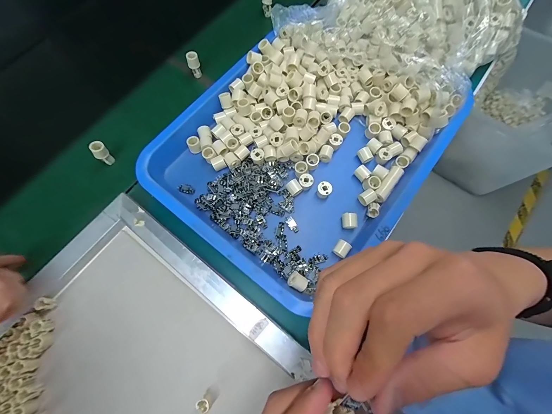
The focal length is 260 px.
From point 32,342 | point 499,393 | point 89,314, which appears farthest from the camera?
point 89,314

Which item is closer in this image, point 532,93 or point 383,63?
point 383,63

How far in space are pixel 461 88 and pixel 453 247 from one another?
36.99 inches

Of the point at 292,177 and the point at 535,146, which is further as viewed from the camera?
the point at 535,146

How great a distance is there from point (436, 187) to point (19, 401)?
1.34 metres

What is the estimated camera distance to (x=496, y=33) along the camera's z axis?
406mm

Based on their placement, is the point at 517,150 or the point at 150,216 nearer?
the point at 150,216

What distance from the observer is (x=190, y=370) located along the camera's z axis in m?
0.33

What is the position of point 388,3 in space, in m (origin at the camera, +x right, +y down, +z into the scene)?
(0.183, -0.330, 0.420)

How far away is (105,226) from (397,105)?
0.46m

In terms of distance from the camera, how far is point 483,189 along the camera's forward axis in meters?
1.08

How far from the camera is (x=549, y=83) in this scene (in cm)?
104.7

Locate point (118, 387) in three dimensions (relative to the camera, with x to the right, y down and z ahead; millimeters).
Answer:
(-198, 226, 324)

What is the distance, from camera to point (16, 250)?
1.289 feet

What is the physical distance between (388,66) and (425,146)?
0.471 feet

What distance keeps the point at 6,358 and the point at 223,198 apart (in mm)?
313

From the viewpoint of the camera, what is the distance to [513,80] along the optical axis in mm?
1124

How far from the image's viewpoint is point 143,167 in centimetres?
36.6

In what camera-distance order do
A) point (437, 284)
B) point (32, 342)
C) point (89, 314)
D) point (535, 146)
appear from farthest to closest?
point (535, 146) → point (89, 314) → point (32, 342) → point (437, 284)

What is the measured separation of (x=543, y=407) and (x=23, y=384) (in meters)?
0.53

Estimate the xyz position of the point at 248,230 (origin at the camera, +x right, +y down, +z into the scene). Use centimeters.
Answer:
(-3.8, 3.3, 36.2)

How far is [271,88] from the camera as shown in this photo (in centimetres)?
40.7

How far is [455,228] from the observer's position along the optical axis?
1.10 metres
